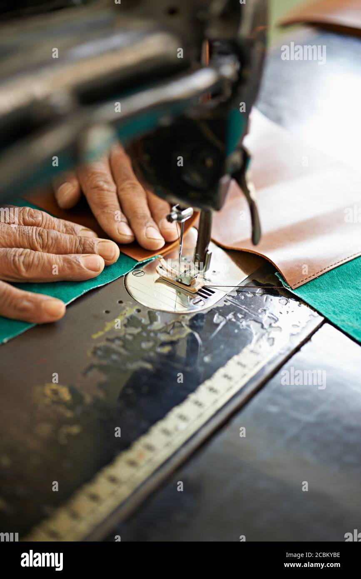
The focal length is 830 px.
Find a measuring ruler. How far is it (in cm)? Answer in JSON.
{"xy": [151, 447], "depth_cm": 40.1}
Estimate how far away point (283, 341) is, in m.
0.458
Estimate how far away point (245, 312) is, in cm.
47.5
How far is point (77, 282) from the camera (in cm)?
48.4
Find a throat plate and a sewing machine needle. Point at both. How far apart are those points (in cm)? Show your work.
Throat plate: at (177, 295), depth ~ 48.1 cm
Sewing machine needle: at (180, 245), depth ~ 49.4 cm
Gap across the image ~ 3.0 cm
Depth gap = 49.4 - 48.1 = 1.3 cm
Distance = sqrt(gap across the image**2 + depth gap**2) = sqrt(3.0**2 + 1.3**2) = 3.3 cm
